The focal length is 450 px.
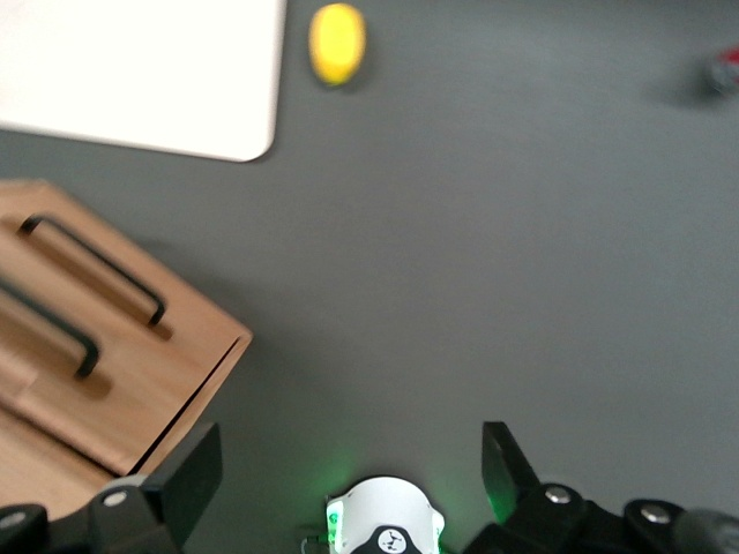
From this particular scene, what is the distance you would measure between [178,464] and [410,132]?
0.505 meters

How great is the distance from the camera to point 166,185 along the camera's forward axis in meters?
0.572

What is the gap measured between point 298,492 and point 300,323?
0.950 feet

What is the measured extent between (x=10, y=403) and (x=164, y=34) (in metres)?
0.432

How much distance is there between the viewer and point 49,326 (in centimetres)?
37.0

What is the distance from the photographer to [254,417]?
2.185ft

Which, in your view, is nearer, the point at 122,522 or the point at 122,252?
the point at 122,522

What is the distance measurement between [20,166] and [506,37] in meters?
0.628

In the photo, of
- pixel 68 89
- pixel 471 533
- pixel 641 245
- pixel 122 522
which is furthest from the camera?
pixel 471 533

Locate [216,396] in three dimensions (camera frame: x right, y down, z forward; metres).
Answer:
(-0.234, 0.176, 0.656)

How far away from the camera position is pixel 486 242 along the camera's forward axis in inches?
23.47

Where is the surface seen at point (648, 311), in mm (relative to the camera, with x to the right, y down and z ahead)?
(387, 47, 624)

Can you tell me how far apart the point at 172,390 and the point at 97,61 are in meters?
0.408

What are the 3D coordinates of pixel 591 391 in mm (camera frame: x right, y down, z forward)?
(324, 171, 660)

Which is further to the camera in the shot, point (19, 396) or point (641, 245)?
point (641, 245)

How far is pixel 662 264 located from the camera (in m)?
0.606

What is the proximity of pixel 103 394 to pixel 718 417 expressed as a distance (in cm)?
82.0

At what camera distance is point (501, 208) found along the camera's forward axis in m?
0.583

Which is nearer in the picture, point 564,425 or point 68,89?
point 68,89

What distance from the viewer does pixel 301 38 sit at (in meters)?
0.524

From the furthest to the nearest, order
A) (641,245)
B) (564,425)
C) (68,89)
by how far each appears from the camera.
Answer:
(564,425), (641,245), (68,89)

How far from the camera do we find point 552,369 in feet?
2.128

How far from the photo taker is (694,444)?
0.688m
